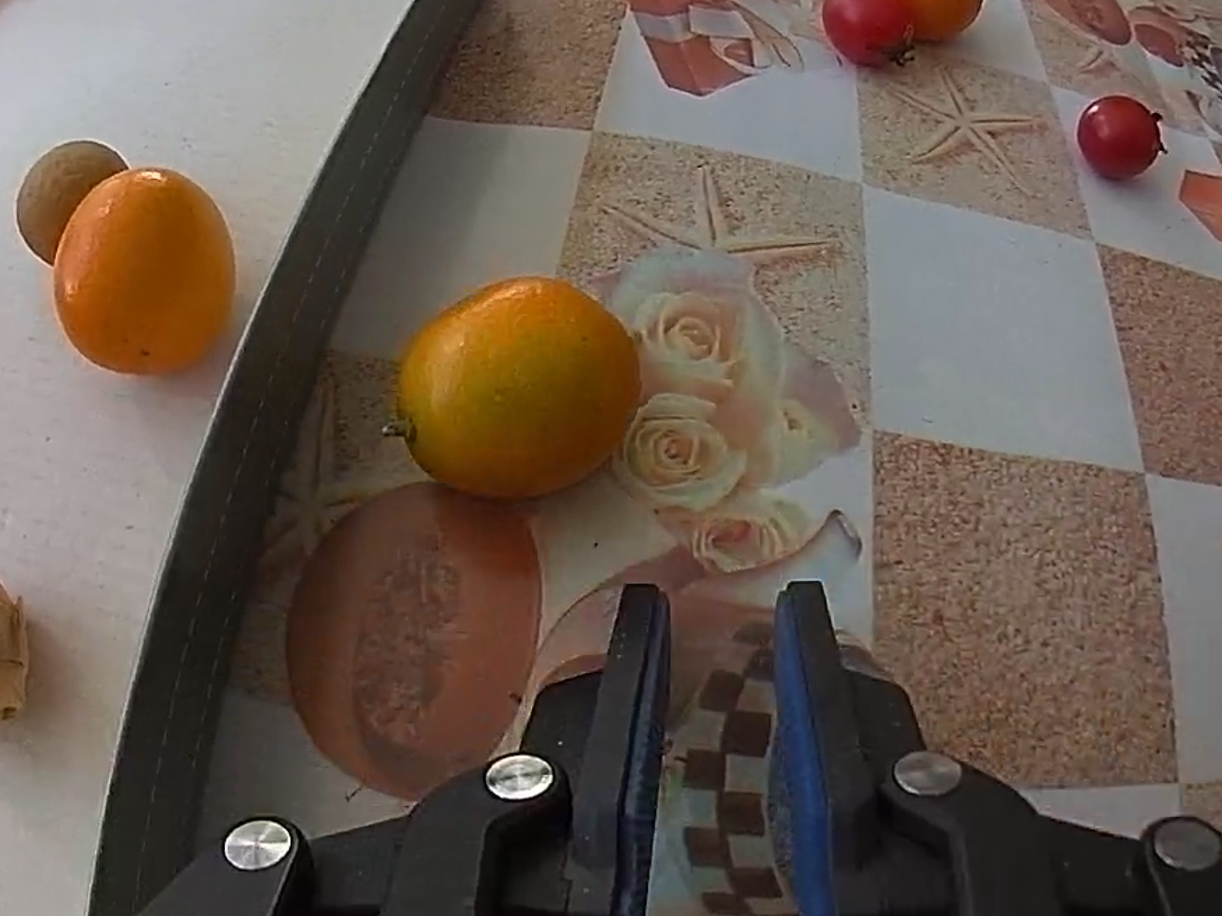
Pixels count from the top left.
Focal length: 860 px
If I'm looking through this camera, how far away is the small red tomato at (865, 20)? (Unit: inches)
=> 8.1 inches
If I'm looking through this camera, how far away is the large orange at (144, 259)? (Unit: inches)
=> 4.6 inches
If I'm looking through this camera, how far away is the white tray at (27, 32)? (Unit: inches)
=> 6.8 inches
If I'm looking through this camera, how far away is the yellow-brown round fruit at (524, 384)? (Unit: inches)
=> 4.8 inches
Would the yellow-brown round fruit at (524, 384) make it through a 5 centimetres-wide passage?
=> Yes
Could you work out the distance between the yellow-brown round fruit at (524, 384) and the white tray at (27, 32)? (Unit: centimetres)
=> 20.9 centimetres
